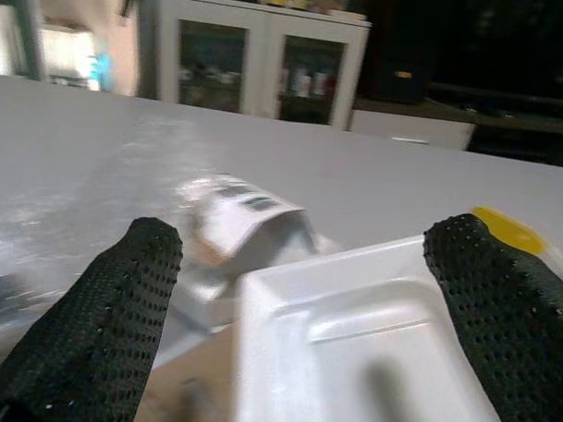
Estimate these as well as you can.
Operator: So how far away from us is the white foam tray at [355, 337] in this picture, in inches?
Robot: approximately 6 inches
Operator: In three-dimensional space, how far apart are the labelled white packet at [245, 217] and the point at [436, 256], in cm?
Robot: approximately 11 centimeters
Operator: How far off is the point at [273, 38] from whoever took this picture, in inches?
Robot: approximately 44 inches
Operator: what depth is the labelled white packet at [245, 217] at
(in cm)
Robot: approximately 20 centimeters
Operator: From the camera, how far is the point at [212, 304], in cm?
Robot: approximately 18 centimeters
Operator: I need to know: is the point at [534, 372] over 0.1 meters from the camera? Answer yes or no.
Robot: no
